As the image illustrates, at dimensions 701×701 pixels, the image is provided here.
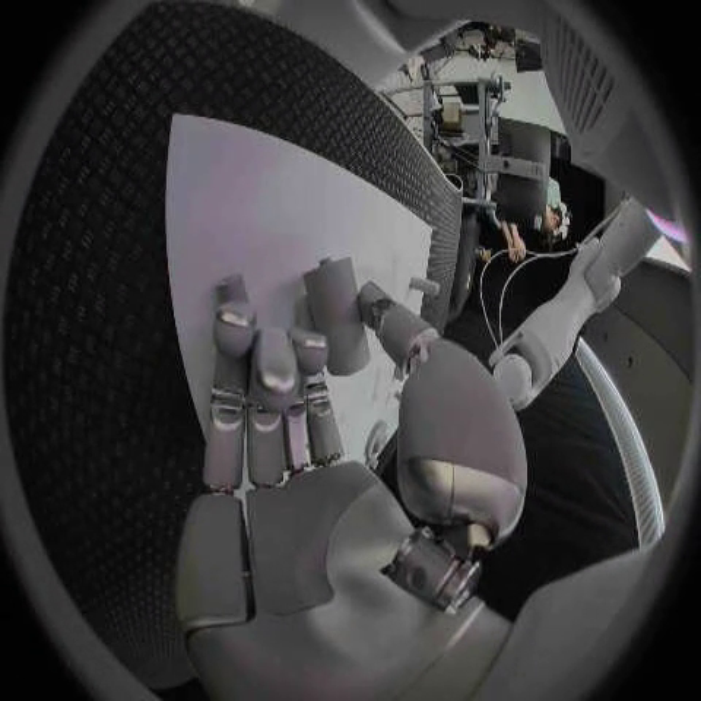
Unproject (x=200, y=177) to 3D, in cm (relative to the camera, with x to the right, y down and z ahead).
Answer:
(-7.5, -7.0, 6.9)

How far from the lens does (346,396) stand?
0.23m

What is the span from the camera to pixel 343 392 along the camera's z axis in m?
0.22

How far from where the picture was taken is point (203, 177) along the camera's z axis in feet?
0.23

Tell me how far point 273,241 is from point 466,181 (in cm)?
174.7

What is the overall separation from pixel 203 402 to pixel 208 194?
0.10 m

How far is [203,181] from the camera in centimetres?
7.1

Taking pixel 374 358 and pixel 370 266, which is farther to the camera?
pixel 374 358

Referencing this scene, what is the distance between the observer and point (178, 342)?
0.273 ft

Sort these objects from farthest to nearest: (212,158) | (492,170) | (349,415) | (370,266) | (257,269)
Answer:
(492,170) > (349,415) > (370,266) > (257,269) > (212,158)

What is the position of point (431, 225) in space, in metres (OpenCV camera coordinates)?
(0.161, -0.189, 0.331)

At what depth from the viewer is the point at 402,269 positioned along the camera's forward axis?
262mm

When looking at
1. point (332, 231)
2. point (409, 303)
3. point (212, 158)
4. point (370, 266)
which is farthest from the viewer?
point (409, 303)

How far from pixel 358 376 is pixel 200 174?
0.713ft

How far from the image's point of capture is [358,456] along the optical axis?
308mm

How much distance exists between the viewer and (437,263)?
41.4 centimetres

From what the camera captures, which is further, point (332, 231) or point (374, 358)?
point (374, 358)

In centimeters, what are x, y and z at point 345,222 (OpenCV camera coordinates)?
(-0.2, -8.8, 15.9)

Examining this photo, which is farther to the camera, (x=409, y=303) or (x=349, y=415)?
(x=409, y=303)

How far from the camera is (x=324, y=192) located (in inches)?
5.26

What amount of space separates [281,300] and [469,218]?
1.43 meters

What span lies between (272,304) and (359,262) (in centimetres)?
9.8

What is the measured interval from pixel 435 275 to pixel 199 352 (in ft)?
1.52
